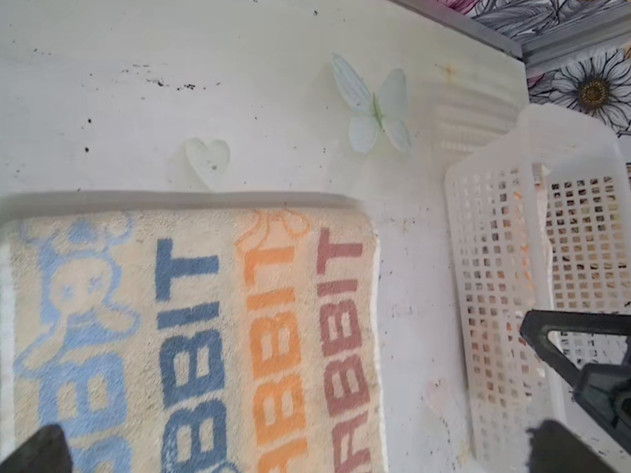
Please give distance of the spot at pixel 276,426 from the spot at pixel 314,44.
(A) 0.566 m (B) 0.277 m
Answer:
B
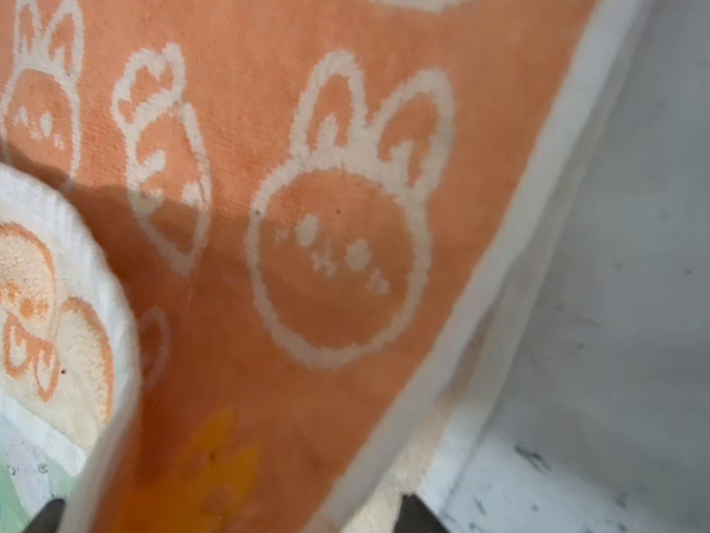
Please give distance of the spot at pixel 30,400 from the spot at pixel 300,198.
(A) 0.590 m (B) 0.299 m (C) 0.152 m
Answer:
C
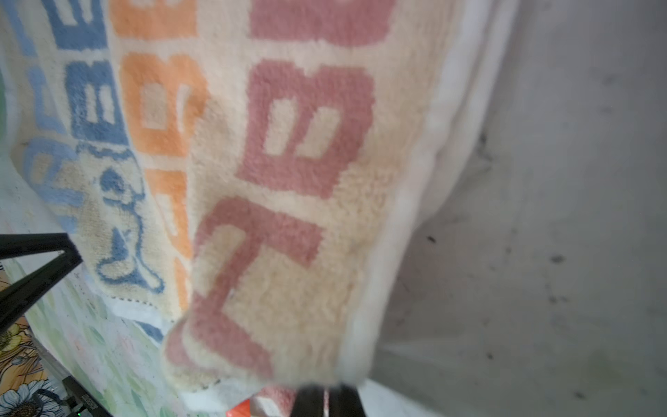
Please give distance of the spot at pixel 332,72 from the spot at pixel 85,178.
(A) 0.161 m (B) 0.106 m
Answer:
A
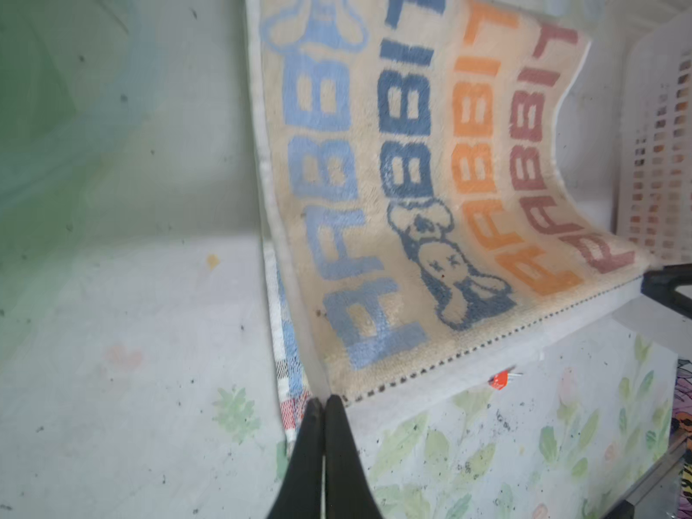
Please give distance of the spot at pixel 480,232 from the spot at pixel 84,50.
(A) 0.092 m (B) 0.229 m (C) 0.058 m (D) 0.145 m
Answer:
B
